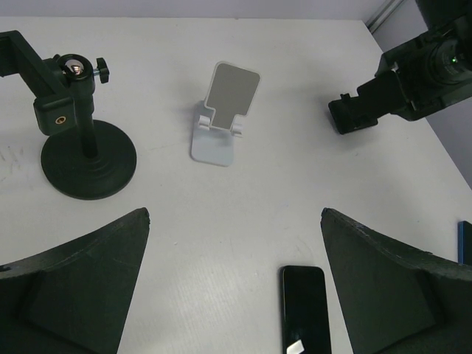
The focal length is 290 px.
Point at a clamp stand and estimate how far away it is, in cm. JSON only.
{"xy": [233, 86], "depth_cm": 38.4}
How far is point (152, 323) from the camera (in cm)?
33.4
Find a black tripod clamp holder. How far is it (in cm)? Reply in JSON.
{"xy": [87, 155], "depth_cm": 35.5}
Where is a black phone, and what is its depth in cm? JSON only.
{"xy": [305, 321], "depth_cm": 39.4}
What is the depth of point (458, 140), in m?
0.70
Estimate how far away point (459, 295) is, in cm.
5.6
